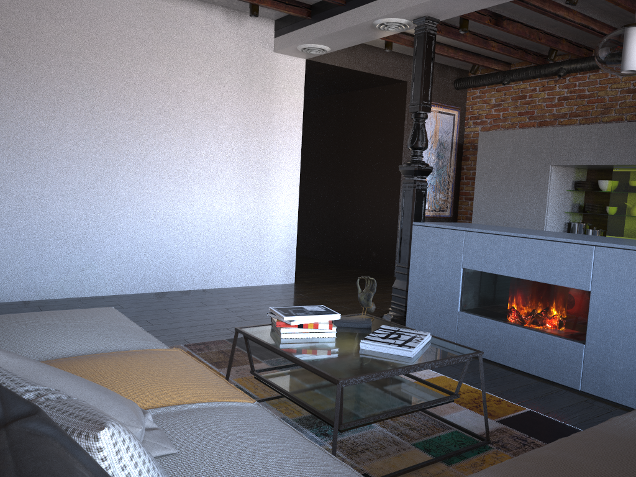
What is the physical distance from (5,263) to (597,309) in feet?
14.0

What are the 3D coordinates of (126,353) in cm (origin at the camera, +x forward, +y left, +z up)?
(206, 72, -42)

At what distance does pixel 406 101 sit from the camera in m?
6.76

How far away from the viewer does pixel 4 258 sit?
14.5 ft

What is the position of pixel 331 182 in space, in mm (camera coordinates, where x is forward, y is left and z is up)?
(8013, -194, 870)

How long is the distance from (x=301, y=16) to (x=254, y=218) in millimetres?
2008

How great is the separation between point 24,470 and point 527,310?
315cm

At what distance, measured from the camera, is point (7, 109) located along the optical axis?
432 cm

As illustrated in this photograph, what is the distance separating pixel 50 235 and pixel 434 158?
4590mm

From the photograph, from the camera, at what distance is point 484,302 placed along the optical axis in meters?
3.58

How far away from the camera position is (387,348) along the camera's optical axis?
219cm

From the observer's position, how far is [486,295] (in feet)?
11.7

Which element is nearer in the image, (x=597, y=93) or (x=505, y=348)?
(x=505, y=348)

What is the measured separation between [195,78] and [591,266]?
3814 millimetres

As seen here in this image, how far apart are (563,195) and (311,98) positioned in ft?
13.4

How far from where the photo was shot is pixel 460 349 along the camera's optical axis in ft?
7.57

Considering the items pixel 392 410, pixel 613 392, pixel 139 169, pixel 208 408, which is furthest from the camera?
pixel 139 169

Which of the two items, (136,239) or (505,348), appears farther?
(136,239)

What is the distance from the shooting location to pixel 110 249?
16.1 ft

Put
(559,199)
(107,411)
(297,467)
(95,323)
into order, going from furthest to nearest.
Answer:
1. (559,199)
2. (95,323)
3. (297,467)
4. (107,411)

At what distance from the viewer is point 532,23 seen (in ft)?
17.3

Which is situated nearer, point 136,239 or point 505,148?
point 136,239

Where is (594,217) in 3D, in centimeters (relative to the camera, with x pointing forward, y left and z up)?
(600, -301, 27)
